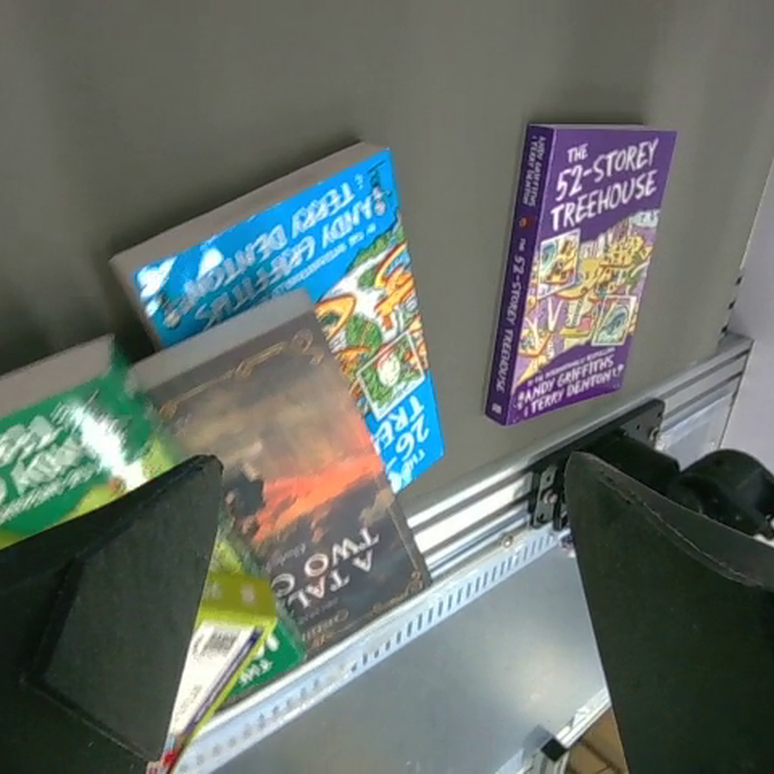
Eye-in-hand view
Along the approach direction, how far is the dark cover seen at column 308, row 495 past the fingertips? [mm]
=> Around 70mm.
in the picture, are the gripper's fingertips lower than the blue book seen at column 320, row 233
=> Yes.
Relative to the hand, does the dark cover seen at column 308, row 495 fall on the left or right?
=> Left.
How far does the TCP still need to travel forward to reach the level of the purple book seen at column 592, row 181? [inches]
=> Around 10.7in.
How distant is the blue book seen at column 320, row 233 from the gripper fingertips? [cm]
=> Around 15.6cm.
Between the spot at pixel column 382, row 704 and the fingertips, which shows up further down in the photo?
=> The spot at pixel column 382, row 704.
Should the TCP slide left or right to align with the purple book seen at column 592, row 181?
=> Right.
